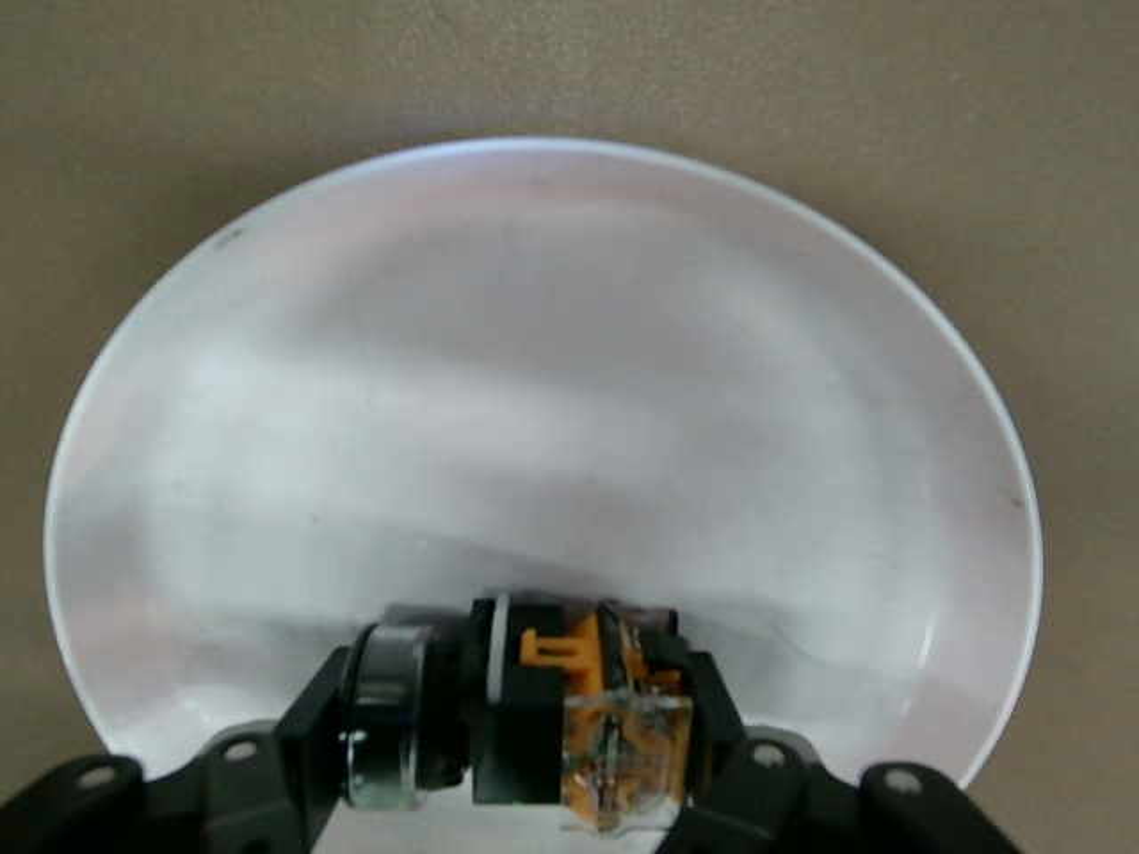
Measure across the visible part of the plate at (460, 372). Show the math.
True size ≈ 16.6 cm
Opposite edges: (58, 453), (1026, 464)
Size in the image = √((1026 - 58)² + (464 - 453)²) = 968 px
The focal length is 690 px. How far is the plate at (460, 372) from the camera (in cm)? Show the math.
Depth = focal length · true size / size in the image = 690 · 16.6 / 968 = 11.8 cm
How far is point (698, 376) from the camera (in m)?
0.129
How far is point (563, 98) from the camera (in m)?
0.115
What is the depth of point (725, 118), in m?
0.115
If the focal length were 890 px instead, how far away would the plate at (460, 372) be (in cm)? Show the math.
Depth = focal length · true size / size in the image = 890 · 16.6 / 968 = 15.3 cm
